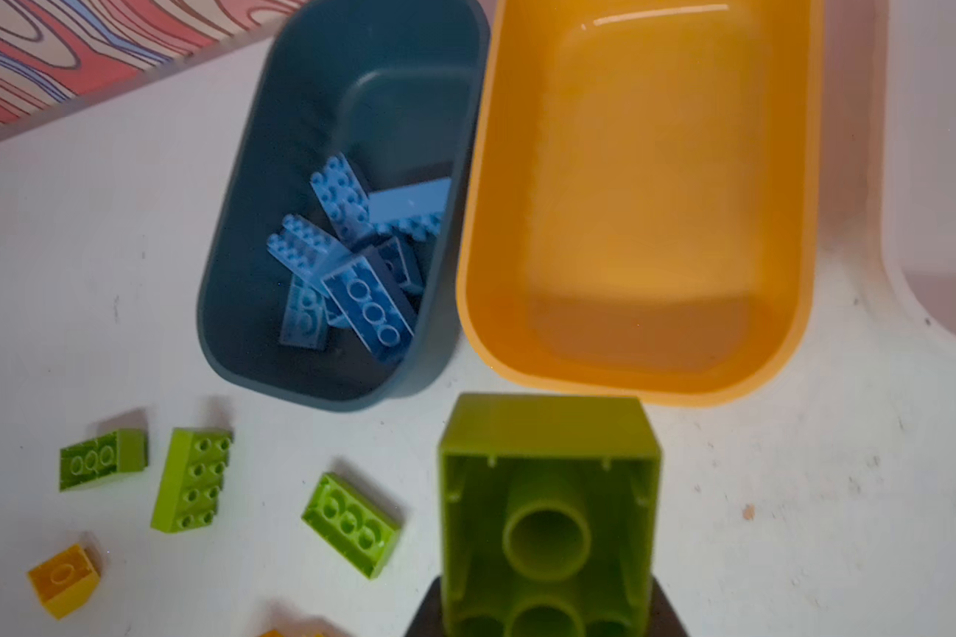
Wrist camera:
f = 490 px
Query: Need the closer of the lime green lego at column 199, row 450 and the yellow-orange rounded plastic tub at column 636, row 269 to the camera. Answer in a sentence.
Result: Comparing the lime green lego at column 199, row 450 and the yellow-orange rounded plastic tub at column 636, row 269, the smaller distance from the camera belongs to the yellow-orange rounded plastic tub.
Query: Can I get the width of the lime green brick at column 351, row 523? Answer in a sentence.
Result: To fit around the lime green brick at column 351, row 523, the fingers should spread 3.8 cm.
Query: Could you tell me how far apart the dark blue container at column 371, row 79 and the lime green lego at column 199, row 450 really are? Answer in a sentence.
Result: The estimated distance from the lime green lego at column 199, row 450 to the dark blue container at column 371, row 79 is 27.8 cm.
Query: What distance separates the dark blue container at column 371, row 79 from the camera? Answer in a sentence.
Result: From where the picture was taken, the dark blue container at column 371, row 79 is about 37.5 cm away.
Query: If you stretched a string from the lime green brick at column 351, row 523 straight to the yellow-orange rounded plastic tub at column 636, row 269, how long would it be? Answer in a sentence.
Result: The lime green brick at column 351, row 523 and the yellow-orange rounded plastic tub at column 636, row 269 are 23.2 cm apart.
